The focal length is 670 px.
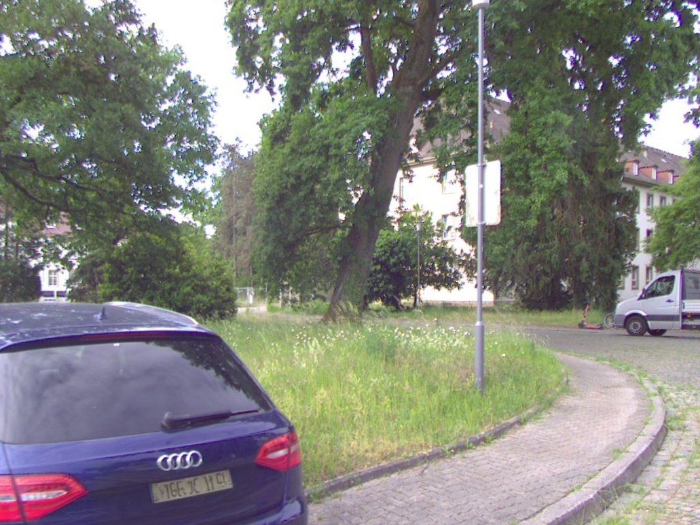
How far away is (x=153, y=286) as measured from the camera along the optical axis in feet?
85.2

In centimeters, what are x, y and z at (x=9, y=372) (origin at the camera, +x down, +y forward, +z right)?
(49, 296, -158)

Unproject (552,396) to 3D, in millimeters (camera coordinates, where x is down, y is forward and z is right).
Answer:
(1693, 9092, 2624)

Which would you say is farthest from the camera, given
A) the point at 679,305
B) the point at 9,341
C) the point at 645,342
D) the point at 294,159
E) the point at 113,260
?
the point at 113,260

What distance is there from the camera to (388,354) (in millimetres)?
8989

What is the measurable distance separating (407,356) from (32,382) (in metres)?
6.35

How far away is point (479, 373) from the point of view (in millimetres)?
8461

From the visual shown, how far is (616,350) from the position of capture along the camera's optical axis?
61.9ft

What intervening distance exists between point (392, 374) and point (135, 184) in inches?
715

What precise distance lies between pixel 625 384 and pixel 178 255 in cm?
1849

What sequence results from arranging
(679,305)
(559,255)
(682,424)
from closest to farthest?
(682,424) < (679,305) < (559,255)

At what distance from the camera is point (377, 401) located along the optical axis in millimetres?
6902

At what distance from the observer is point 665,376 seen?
13.1 meters

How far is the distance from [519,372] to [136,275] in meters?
18.8

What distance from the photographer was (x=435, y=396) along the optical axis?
7.41 meters

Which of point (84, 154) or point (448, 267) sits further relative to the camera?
point (448, 267)

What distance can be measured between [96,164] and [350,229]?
29.7ft

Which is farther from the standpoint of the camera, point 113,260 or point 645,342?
point 113,260

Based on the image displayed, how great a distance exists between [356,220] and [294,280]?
5185 mm

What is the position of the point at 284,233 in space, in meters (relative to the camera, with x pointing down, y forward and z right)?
(-0.99, 24.05, -2.38)

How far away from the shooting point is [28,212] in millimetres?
26178

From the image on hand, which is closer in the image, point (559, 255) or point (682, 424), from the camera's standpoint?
point (682, 424)

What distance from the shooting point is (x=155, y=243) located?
2435 centimetres
